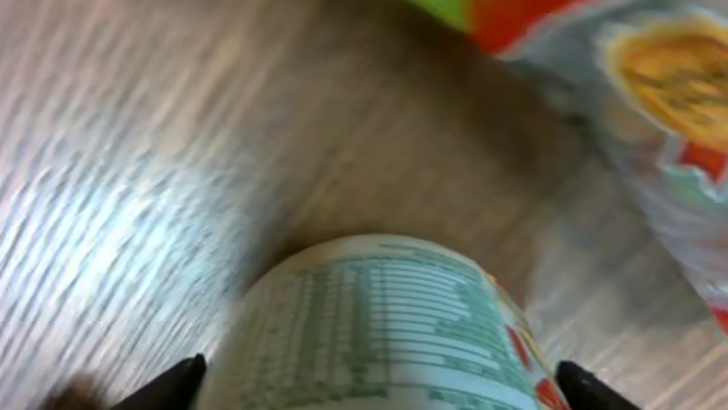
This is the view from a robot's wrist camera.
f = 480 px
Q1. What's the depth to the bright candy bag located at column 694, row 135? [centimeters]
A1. 7 centimeters

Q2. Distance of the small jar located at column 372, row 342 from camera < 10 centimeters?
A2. yes

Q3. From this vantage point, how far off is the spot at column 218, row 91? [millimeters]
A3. 92 millimeters

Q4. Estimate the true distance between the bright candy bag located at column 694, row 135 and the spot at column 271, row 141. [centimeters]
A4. 7 centimeters

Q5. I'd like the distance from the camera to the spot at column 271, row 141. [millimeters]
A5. 95 millimeters

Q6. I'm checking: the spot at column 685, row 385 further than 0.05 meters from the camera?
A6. yes

